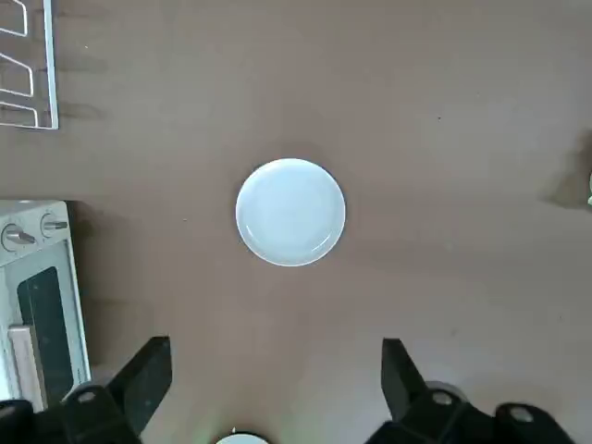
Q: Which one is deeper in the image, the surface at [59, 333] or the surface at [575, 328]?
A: The surface at [575, 328]
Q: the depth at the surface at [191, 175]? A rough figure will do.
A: About 613 mm
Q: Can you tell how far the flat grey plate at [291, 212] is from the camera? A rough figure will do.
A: About 618 mm
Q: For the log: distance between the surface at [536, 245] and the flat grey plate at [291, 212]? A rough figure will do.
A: About 447 mm
